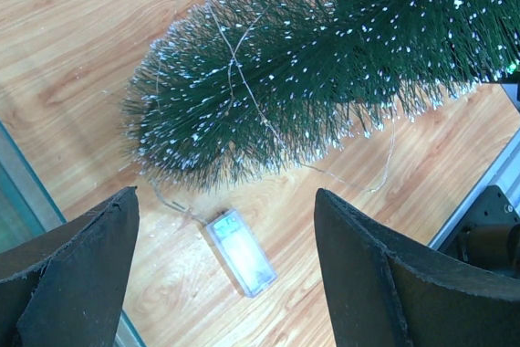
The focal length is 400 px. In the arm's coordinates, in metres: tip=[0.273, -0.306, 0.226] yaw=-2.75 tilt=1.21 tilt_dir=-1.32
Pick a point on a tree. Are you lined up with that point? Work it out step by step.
Tree: at (376, 18)
Where the gripper would land if lowered straight down: (137, 235)
Error right in the image: about 0.046 m
Error up in the image: about 0.065 m
Image right, in the arm's axes = (cos(yaw), sin(yaw)) = (cos(-2.75), sin(-2.75)) = (-0.924, -0.382)
Image up, in the arm's axes = (-sin(yaw), cos(yaw)) = (0.382, -0.924)
Move = error right * image right + error up * image up = 0.046 * (-0.924, -0.382) + 0.065 * (0.382, -0.924) = (-0.018, -0.078) m
Target = tip + move = (0.273, -0.306) + (-0.018, -0.078) = (0.255, -0.384) m
Distance to move = sqrt((-0.018)^2 + (-0.078)^2) = 0.080 m
Lined up (within 0.02 m)? 0.080 >= 0.02, so no
